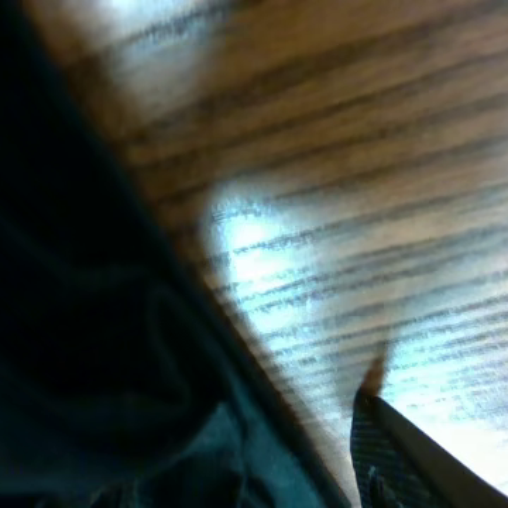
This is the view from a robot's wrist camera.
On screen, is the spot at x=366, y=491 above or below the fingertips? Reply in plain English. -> The spot at x=366, y=491 appears below the fingertips in the shot.
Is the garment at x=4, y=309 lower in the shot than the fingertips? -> No.
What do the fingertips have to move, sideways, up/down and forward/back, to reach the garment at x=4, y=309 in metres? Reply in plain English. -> 0.033 meters left, 0.037 meters up and 0.018 meters back, gripper frame.
